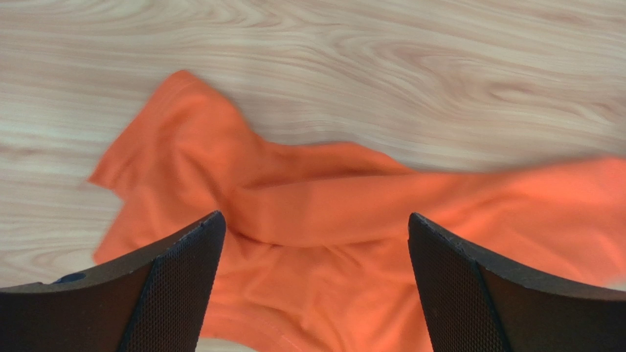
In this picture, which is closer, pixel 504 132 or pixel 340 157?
pixel 340 157

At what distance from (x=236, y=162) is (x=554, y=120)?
310 millimetres

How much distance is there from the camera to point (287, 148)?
269 mm

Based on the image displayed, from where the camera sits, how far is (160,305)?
8.8 centimetres

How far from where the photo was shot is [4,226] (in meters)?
0.24

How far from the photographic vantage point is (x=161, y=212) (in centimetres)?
24.7

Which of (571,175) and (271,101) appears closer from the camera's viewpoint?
(271,101)

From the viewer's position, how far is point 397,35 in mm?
278

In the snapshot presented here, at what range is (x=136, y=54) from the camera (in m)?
0.24

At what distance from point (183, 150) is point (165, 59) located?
73mm

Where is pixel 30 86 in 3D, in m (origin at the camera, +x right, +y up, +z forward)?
(-0.214, 0.069, 0.234)

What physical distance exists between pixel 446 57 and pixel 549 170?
0.512 ft

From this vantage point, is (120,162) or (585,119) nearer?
(120,162)

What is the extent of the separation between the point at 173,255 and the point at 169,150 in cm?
17.6

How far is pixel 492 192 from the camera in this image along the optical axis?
304mm

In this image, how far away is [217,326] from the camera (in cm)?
27.0

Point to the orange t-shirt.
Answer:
(324, 198)

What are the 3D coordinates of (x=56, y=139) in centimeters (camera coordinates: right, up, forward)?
(-19.9, 3.0, 24.0)
